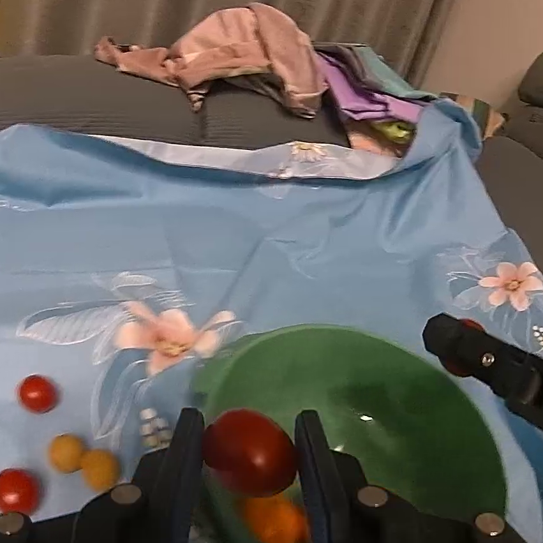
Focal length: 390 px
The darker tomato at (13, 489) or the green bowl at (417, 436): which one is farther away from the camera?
the green bowl
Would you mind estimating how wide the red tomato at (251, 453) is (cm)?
about 2.4 centimetres
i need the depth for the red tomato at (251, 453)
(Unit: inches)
about 4.2 inches
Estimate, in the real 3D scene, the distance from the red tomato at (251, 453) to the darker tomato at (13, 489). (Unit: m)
about 0.170 metres
